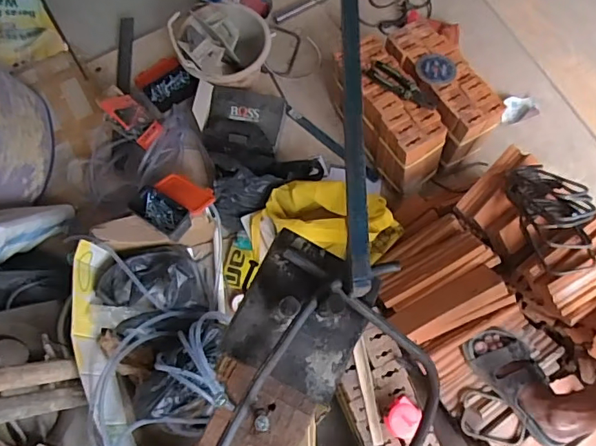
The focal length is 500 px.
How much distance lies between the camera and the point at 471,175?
1410mm

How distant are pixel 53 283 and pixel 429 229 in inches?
34.77

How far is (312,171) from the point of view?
4.252ft

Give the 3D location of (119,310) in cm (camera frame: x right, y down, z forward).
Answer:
(-38.6, 19.0, 107.4)

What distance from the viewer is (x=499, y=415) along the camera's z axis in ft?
3.307

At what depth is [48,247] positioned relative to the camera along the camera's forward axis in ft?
4.288

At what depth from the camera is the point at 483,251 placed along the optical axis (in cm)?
101.9

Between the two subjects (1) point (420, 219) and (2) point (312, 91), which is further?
(2) point (312, 91)

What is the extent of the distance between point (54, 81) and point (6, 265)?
2.042ft

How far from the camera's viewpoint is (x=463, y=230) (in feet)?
3.532

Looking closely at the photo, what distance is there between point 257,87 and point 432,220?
64.4 cm

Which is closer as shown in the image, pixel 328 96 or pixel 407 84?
pixel 407 84

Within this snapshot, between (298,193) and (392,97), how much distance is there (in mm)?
326

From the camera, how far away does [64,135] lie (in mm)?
1421

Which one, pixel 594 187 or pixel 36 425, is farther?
pixel 594 187

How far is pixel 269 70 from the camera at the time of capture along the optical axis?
1.488m

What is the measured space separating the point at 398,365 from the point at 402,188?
51.7cm

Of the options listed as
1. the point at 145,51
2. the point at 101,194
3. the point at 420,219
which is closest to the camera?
the point at 420,219

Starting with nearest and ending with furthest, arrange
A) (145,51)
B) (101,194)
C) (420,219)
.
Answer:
(420,219)
(101,194)
(145,51)

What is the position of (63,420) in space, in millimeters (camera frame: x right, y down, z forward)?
(-509, 430, 1081)

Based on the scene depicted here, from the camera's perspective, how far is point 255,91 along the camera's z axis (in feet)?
4.658

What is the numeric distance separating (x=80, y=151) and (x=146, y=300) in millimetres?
544

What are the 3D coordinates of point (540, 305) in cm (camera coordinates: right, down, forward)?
(51.8, 17.6, 106.1)
